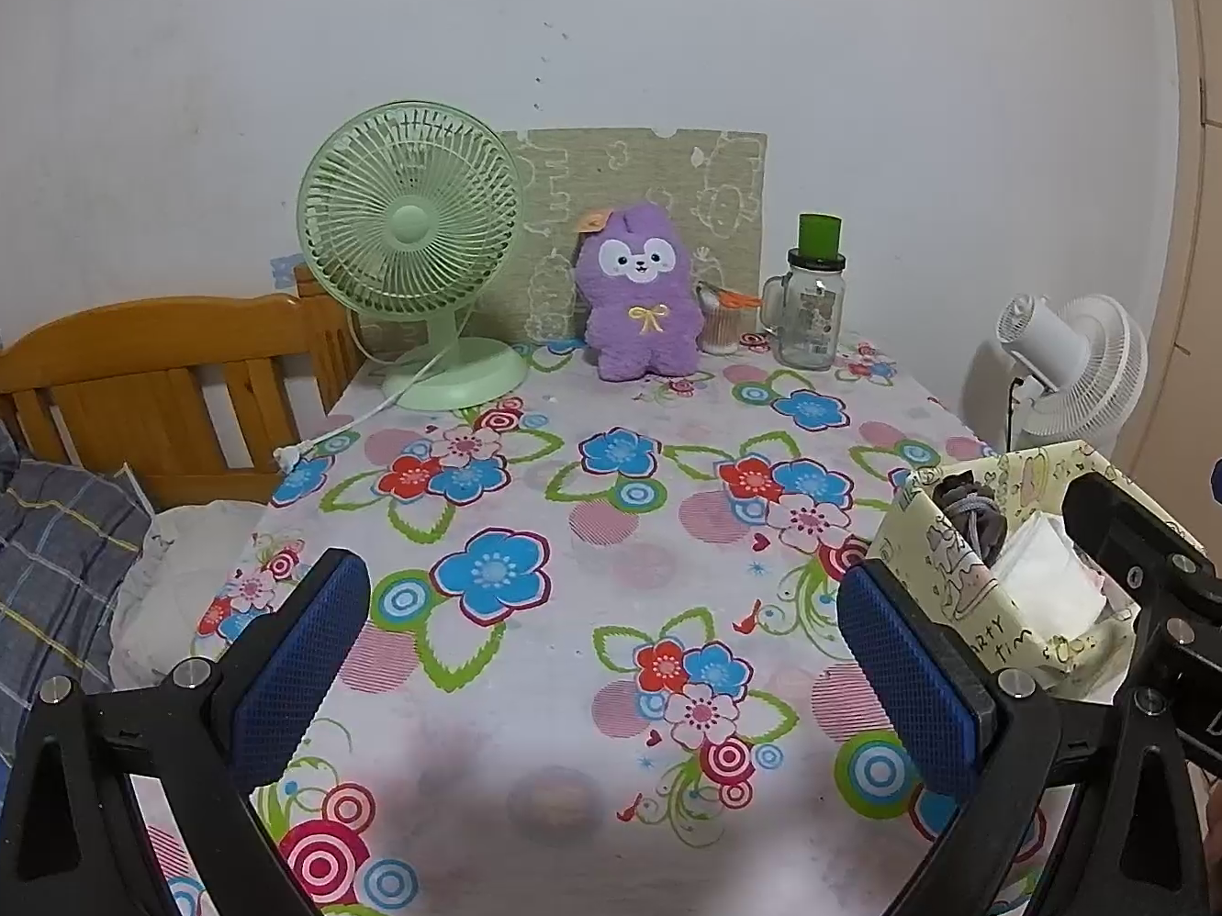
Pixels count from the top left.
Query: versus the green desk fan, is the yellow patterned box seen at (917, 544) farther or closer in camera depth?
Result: Closer.
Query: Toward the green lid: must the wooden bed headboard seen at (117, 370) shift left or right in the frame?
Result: Right.
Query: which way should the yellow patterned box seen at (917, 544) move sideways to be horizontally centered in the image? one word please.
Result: Left.
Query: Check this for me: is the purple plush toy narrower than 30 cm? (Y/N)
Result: Y.
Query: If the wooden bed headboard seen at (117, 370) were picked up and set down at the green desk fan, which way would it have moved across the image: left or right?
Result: Right.
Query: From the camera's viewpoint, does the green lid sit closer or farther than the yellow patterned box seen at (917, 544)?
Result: Farther.
